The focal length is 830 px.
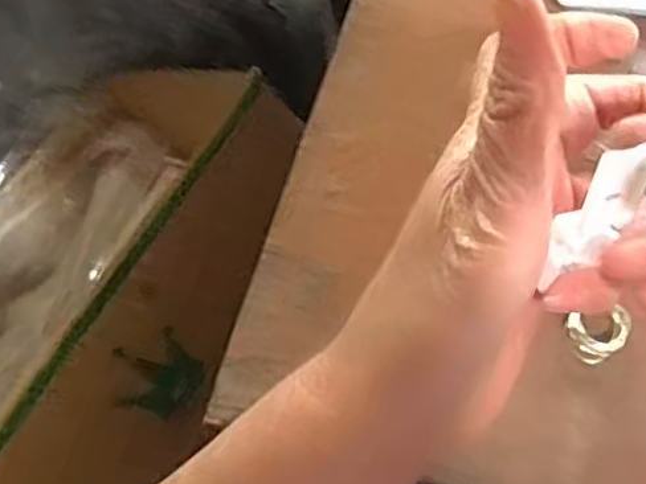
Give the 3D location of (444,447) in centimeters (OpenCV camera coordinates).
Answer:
(3.4, 5.7, 22.7)

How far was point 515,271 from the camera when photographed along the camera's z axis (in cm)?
19.5

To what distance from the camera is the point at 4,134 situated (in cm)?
86.0

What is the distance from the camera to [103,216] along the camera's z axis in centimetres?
92.2

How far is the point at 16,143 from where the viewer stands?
0.867 m

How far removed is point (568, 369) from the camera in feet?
0.987

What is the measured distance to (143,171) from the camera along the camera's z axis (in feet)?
3.007

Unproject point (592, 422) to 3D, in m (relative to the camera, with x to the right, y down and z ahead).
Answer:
(0.101, 0.068, 0.298)

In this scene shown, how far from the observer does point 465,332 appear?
0.645 feet

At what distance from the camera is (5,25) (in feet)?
2.711

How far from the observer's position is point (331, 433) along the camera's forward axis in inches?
8.35

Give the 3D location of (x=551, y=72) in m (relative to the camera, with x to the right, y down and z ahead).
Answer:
(0.053, -0.039, 0.186)
